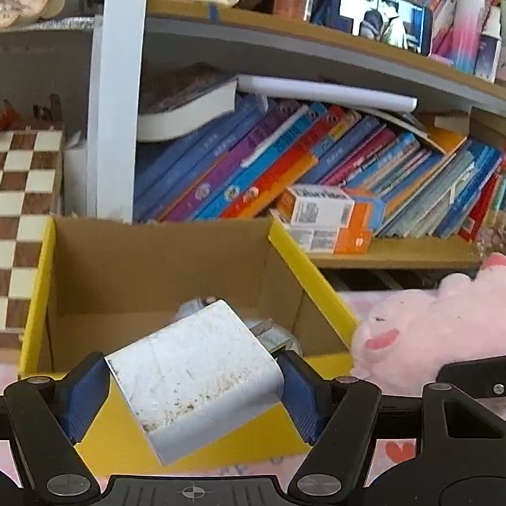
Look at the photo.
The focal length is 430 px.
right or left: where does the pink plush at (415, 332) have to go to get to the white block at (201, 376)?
left
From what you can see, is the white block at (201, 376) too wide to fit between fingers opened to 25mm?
Yes
